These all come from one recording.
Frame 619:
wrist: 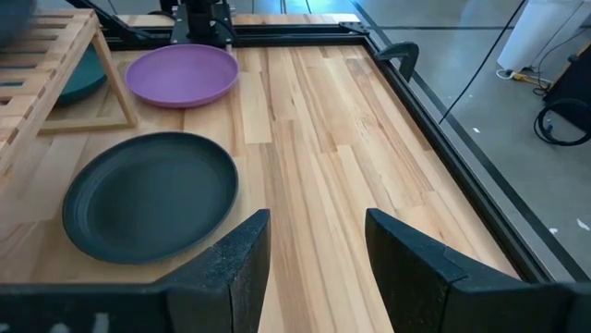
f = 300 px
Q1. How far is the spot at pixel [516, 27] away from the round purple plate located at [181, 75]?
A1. About 282.6cm.

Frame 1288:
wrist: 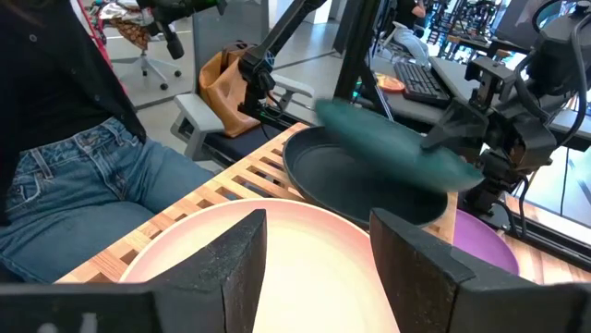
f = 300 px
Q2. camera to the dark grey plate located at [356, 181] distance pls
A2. Depth: 35.1cm.

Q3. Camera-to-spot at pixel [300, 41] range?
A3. The depth is 362.4cm.

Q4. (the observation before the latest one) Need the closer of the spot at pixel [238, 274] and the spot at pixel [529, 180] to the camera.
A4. The spot at pixel [238, 274] is nearer.

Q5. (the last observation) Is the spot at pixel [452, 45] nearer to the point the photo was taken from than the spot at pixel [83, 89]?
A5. no

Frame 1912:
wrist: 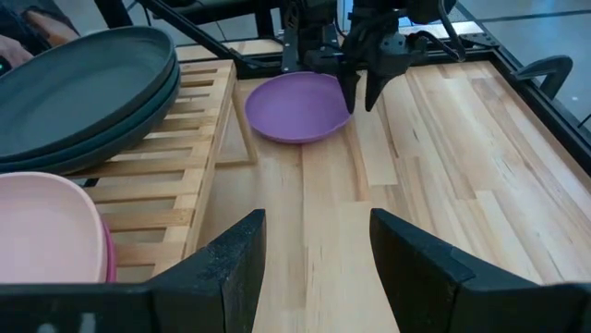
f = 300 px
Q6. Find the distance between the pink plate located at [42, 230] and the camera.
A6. 19.3cm.

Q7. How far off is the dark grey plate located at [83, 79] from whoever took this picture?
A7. Looks like 30.1cm.

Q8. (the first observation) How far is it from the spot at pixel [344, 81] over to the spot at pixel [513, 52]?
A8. roughly 258.3cm

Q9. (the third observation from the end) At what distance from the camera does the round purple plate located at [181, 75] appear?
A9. 56.5cm from the camera.

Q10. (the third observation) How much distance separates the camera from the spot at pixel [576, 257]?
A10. Somewhere near 33.4cm.

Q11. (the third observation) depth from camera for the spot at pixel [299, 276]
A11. About 34.5cm from the camera.

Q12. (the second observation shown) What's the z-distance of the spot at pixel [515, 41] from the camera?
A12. Its depth is about 237.1cm.

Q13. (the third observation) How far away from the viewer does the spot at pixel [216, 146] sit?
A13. It's about 27.9cm away.

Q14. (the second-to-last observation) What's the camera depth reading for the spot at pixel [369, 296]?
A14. 22.0cm, roughly.

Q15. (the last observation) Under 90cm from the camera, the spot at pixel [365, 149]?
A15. yes

